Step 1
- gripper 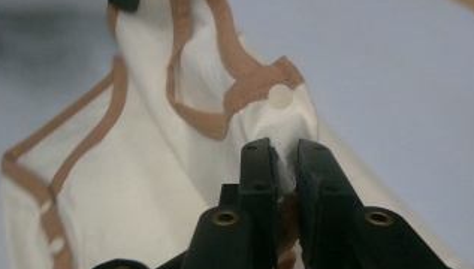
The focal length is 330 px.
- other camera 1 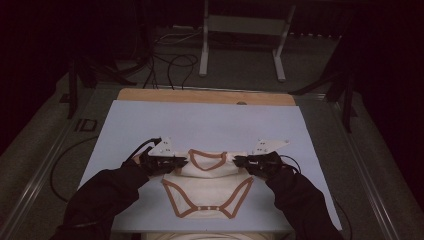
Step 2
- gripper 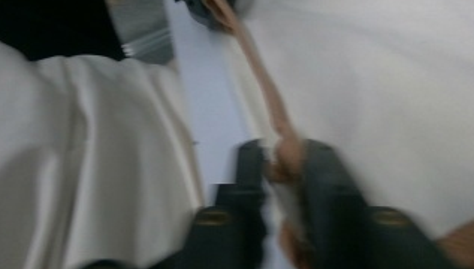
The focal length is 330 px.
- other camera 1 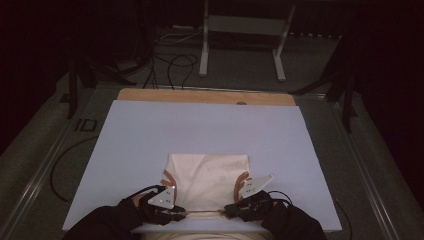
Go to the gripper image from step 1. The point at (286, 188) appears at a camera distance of nine centimetres.
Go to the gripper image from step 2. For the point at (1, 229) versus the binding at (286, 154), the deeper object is the point at (1, 229).
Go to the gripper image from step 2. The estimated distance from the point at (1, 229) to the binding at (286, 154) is twelve centimetres.
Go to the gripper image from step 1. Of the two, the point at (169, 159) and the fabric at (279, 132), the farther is the point at (169, 159).
